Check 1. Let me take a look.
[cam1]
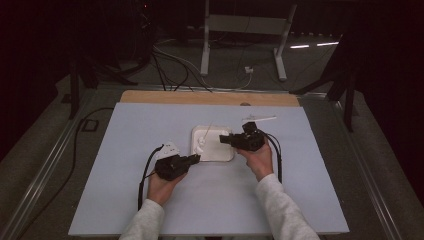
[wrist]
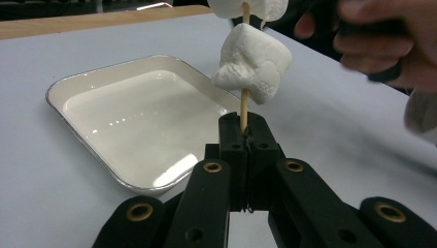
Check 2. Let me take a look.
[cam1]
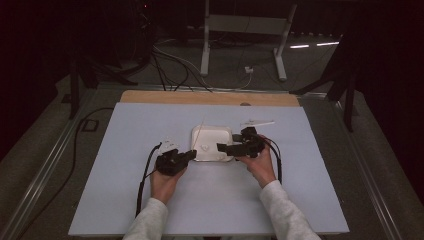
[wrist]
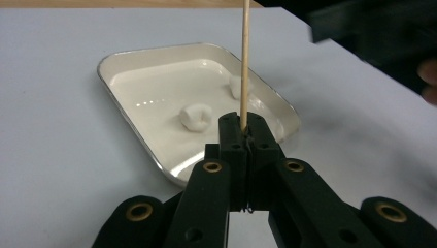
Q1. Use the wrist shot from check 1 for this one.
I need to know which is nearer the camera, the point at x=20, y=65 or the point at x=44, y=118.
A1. the point at x=44, y=118

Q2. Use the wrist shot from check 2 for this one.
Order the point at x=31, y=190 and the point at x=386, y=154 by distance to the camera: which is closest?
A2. the point at x=31, y=190

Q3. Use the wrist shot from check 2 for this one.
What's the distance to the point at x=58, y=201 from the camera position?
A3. 12.8 centimetres

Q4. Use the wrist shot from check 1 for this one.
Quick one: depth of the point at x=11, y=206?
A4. 13.9 centimetres

